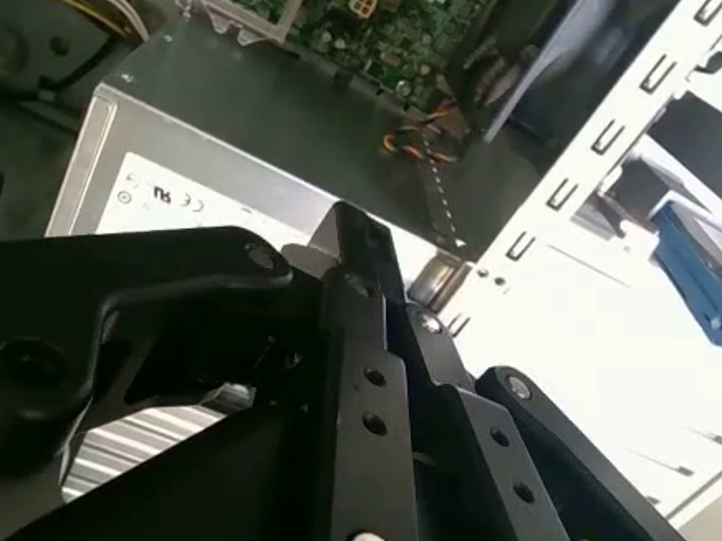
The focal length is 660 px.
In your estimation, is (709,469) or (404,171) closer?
(404,171)

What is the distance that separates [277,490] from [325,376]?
0.018 metres

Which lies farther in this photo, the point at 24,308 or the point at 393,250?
the point at 393,250

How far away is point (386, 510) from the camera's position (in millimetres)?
69

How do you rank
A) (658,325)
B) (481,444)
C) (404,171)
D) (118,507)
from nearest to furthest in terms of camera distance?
(118,507) → (481,444) → (404,171) → (658,325)

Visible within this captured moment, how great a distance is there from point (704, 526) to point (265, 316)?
2.365m

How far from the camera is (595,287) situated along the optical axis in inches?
17.40

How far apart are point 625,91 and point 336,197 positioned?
3.80 inches

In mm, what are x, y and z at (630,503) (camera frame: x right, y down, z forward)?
(38, 33, 94)

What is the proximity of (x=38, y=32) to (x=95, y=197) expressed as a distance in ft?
0.557

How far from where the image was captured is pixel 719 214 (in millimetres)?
406

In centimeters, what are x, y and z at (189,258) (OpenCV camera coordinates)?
(-2.6, -0.2, 9.9)

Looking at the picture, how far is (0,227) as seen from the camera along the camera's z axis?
25.3 cm

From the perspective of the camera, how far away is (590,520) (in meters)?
0.095

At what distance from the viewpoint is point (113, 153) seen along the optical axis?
21.6 cm

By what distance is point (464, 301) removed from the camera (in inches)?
9.25

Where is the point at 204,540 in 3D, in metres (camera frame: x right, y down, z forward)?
(-0.016, 0.027, 0.065)

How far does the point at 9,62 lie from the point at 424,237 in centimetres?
26.0

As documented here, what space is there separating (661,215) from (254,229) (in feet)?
0.796

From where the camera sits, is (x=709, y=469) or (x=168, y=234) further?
(x=709, y=469)

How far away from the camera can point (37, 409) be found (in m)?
0.064

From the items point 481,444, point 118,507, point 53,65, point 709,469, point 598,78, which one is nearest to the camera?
point 118,507

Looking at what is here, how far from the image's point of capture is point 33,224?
0.879ft
